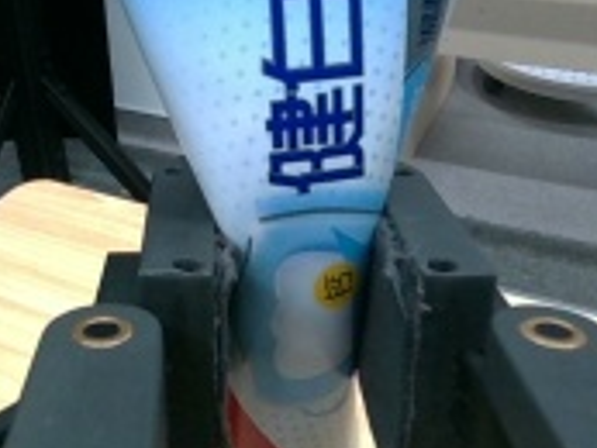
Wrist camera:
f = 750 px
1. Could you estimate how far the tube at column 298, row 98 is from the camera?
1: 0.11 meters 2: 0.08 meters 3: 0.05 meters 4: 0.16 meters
2
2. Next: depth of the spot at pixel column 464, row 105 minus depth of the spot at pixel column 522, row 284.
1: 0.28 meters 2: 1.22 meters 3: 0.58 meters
3
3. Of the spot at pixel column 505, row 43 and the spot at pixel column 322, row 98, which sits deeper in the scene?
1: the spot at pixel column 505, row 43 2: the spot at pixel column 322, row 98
1
